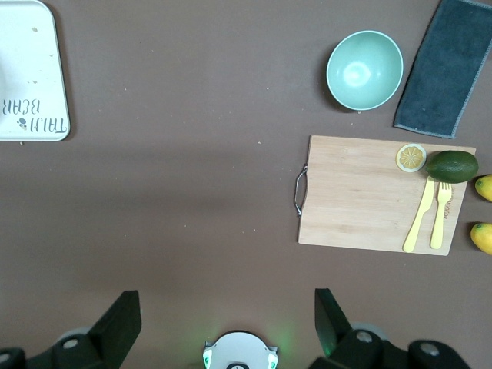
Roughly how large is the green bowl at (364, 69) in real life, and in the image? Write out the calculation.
Real size: about 13.4 cm
Opposite edges: (338, 44), (390, 96)
Apparent size = sqrt((390 - 338)^2 + (96 - 44)^2) = 74 px
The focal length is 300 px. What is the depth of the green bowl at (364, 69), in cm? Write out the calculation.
Depth = focal length * real size / apparent size = 300 * 13.4 / 74 = 54.3 cm
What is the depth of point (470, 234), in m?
0.643
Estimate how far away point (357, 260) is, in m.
0.671
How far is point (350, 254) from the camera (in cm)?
66.8
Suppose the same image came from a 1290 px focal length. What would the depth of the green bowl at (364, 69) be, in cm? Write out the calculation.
Depth = focal length * real size / apparent size = 1290 * 13.4 / 74 = 233.6 cm
